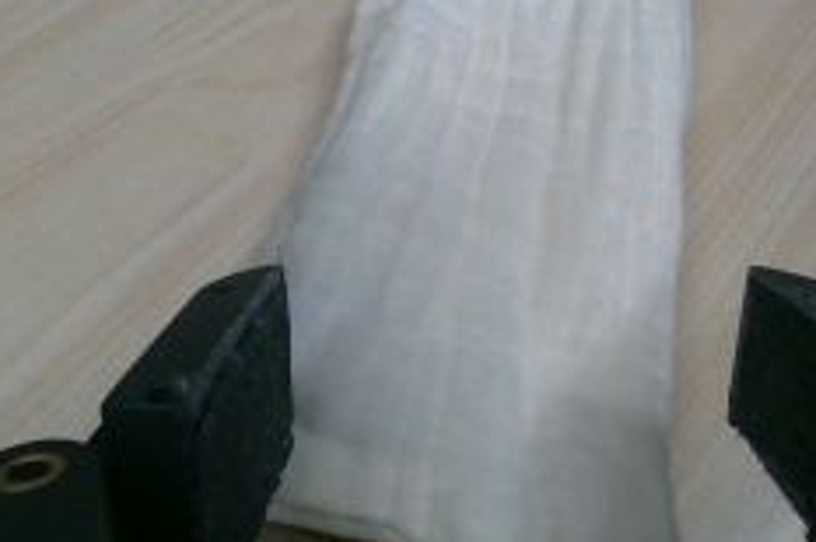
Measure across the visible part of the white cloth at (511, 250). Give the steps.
True size: about 7.2 cm
Edge pixels: (281, 243), (676, 256)
Size in the image = sqrt((676 - 281)^2 + (256 - 243)^2) = 395 px
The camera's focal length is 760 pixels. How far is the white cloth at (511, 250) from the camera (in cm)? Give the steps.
Distance from the camera = focal length * true size / size in the image = 760 * 7.2 / 395 = 13.9 cm
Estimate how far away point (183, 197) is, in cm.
14.9
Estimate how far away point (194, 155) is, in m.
0.154
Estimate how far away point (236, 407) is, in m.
0.077
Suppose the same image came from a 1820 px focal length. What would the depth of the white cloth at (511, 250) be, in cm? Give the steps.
Distance from the camera = focal length * true size / size in the image = 1820 * 7.2 / 395 = 33.2 cm
